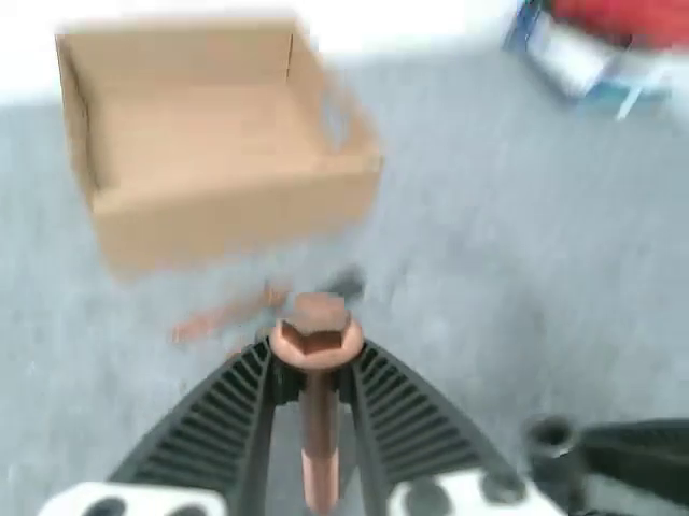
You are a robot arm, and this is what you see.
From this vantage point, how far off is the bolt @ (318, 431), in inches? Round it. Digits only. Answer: 5
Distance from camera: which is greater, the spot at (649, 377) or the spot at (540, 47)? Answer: spot at (540, 47)
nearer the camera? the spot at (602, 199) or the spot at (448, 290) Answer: spot at (448, 290)
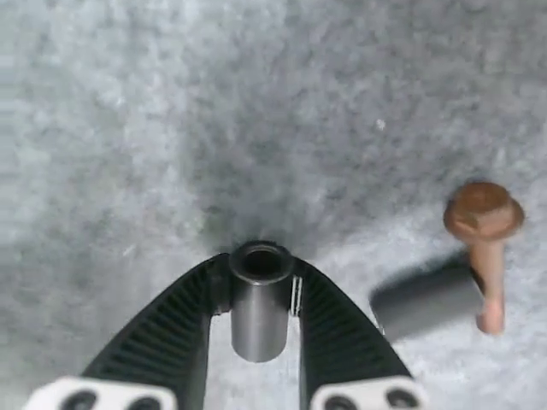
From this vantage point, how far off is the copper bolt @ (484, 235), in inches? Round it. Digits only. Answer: 4
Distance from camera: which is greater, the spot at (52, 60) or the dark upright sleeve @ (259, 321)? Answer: dark upright sleeve @ (259, 321)
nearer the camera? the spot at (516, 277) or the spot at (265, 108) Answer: spot at (265, 108)
